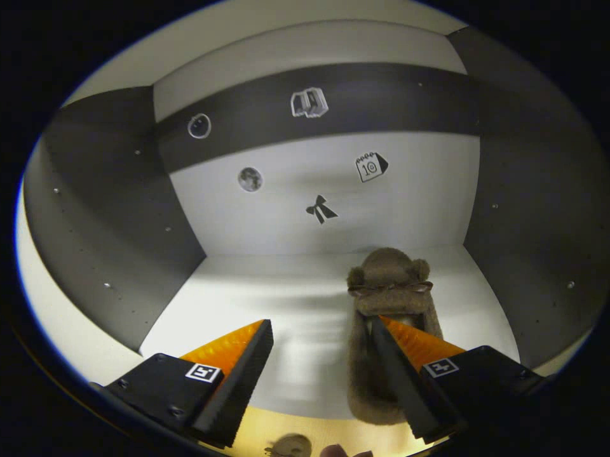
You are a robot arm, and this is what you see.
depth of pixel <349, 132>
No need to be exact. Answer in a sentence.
That's 24 cm.
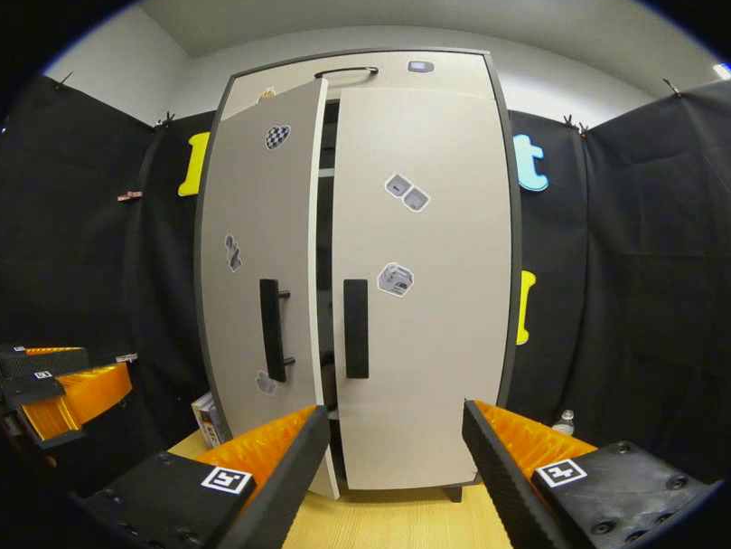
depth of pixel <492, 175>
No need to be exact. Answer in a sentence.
That's 38 cm.
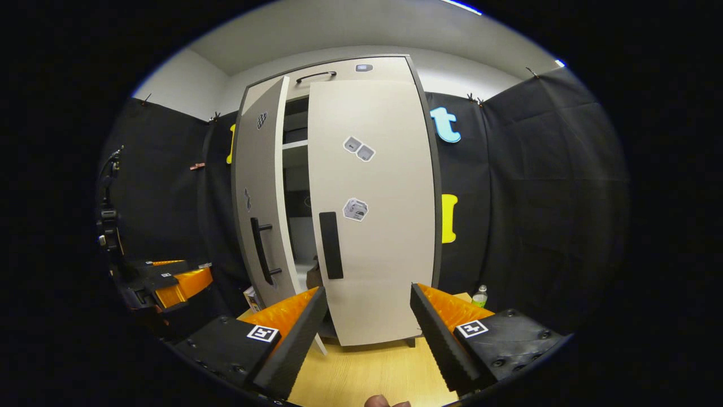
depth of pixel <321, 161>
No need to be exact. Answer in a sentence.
That's 35 cm.
